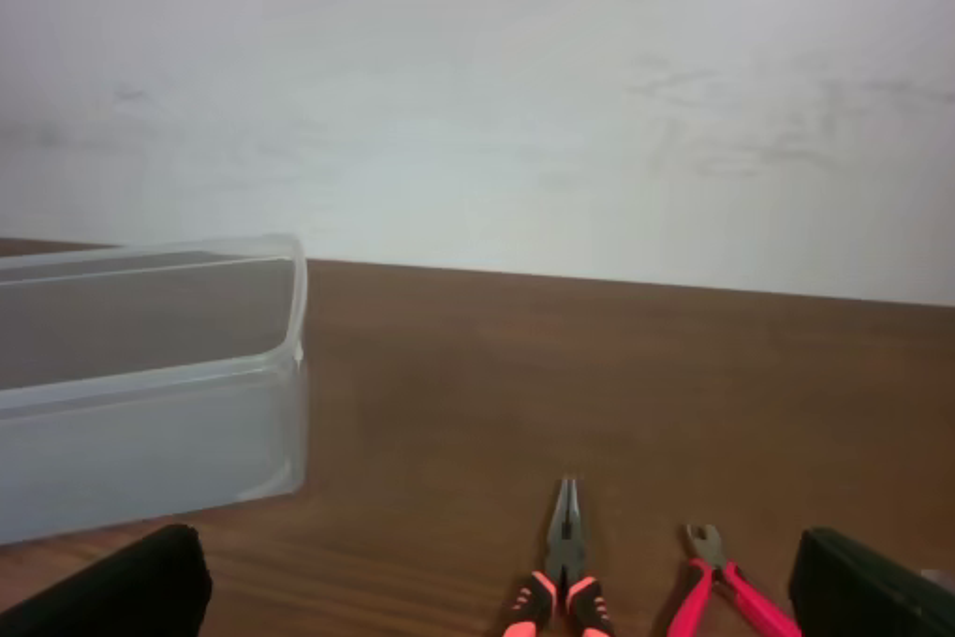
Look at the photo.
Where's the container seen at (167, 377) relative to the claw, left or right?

Left

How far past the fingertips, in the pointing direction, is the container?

~17.8 cm

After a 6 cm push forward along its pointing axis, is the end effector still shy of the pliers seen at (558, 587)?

Yes

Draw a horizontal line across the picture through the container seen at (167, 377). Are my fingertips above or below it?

Below

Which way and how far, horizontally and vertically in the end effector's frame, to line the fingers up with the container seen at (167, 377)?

Left by 15.6 cm, down by 6.5 cm

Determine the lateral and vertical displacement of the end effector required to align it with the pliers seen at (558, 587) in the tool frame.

Right by 2.8 cm, down by 15.3 cm

